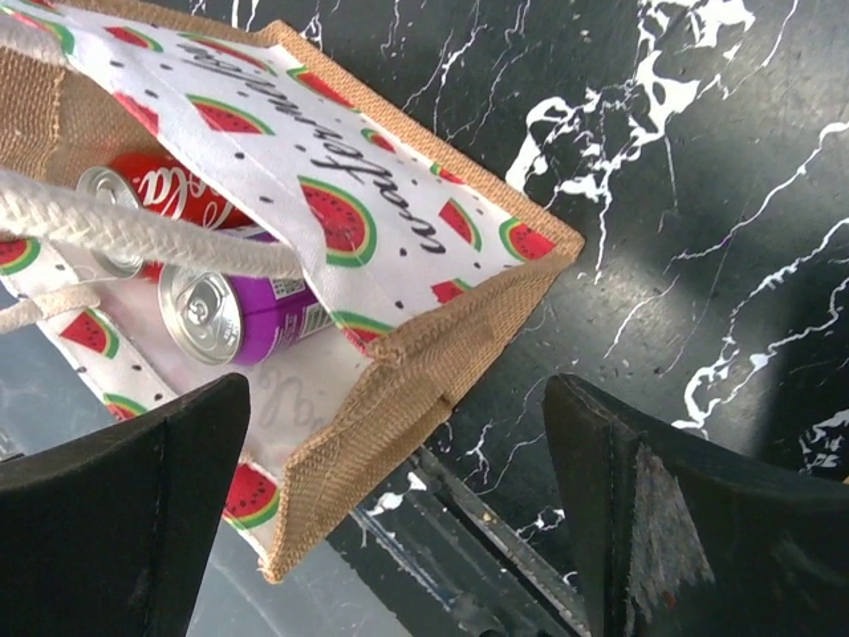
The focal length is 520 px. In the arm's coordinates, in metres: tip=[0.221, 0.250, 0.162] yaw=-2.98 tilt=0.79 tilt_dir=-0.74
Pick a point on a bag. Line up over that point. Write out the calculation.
Bag: at (364, 405)
Going straight down, the gripper lands at: (464, 341)
Offset right in the picture ~ -0.019 m
Offset up in the picture ~ -0.015 m
Picture right, in the arm's axes = (cos(yaw), sin(yaw)) = (cos(-2.98), sin(-2.98)) = (-0.987, -0.161)
Picture up, in the arm's axes = (-sin(yaw), cos(yaw)) = (0.161, -0.987)
Move = offset right * picture right + offset up * picture up = -0.019 * (-0.987, -0.161) + (-0.015) * (0.161, -0.987) = (0.016, 0.018) m
Target = tip + move = (0.221, 0.250) + (0.016, 0.018) = (0.237, 0.268) m
Length of the move = sqrt(0.016**2 + 0.018**2) = 0.024 m
Already lined up (within 0.02 m)? 0.024 >= 0.02, so no
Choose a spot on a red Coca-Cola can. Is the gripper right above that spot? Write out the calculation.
Red Coca-Cola can: at (151, 182)
Going straight down, the gripper lands at: (464, 341)
Offset right in the picture ~ -0.158 m
Offset up in the picture ~ 0.052 m
Picture right, in the arm's axes = (cos(yaw), sin(yaw)) = (cos(-2.98), sin(-2.98)) = (-0.987, -0.161)
Picture up, in the arm's axes = (-sin(yaw), cos(yaw)) = (0.161, -0.987)
Move = offset right * picture right + offset up * picture up = -0.158 * (-0.987, -0.161) + 0.052 * (0.161, -0.987) = (0.164, -0.026) m
Target = tip + move = (0.221, 0.250) + (0.164, -0.026) = (0.385, 0.224) m
Length of the move = sqrt(0.164**2 + (-0.026)**2) = 0.166 m
Lined up (within 0.02 m)? 0.166 >= 0.02, so no
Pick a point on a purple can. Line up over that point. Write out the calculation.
Purple can: at (222, 319)
Going straight down, the gripper lands at: (464, 341)
Offset right in the picture ~ -0.111 m
Offset up in the picture ~ -0.005 m, ignoring height (the point only appears above the landing spot because of the viewpoint)
Picture right, in the arm's axes = (cos(yaw), sin(yaw)) = (cos(-2.98), sin(-2.98)) = (-0.987, -0.161)
Picture up, in the arm's axes = (-sin(yaw), cos(yaw)) = (0.161, -0.987)
Move = offset right * picture right + offset up * picture up = -0.111 * (-0.987, -0.161) + (-0.005) * (0.161, -0.987) = (0.109, 0.023) m
Target = tip + move = (0.221, 0.250) + (0.109, 0.023) = (0.330, 0.273) m
Length of the move = sqrt(0.109**2 + 0.023**2) = 0.111 m
Already lined up (within 0.02 m)? 0.111 >= 0.02, so no
